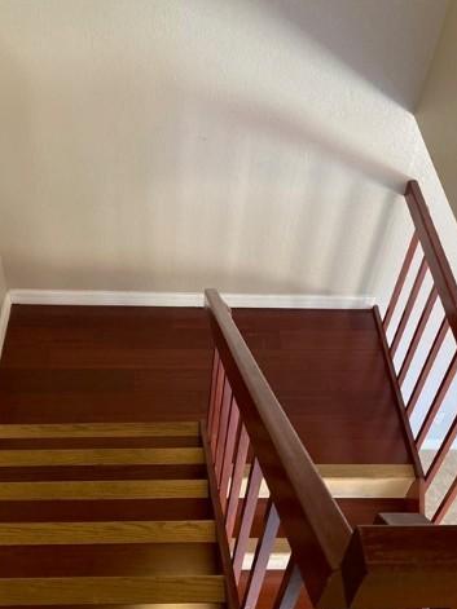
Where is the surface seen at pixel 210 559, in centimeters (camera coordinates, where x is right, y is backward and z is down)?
(-5, -196, 70)

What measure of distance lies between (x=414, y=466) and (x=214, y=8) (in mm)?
2098

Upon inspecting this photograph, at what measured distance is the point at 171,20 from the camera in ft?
8.45

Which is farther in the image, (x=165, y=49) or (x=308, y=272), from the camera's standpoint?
(x=308, y=272)

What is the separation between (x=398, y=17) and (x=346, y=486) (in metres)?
1.93

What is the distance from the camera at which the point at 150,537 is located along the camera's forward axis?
202 cm

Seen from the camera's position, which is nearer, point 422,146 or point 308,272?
point 422,146

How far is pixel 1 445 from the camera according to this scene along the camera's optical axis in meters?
2.87

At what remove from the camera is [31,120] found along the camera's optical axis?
2868 millimetres

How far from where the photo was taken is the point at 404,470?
3.19 m

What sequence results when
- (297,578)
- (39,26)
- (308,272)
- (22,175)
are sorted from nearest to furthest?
(297,578) < (39,26) < (22,175) < (308,272)

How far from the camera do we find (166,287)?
12.0ft

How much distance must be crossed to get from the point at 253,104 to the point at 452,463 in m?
2.93

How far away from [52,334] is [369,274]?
1645mm

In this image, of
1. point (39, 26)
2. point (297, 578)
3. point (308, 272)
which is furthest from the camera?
point (308, 272)

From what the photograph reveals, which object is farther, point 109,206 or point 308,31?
point 109,206

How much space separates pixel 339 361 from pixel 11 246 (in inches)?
67.1

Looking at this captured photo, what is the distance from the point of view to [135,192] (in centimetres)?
318

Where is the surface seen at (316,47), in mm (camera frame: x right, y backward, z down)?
(331, -2692, -969)

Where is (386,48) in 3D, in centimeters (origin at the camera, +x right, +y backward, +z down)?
(60, -272, -97)

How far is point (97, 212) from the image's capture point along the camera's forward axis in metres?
3.25

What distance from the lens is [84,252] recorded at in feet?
11.3

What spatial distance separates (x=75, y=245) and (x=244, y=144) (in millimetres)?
964
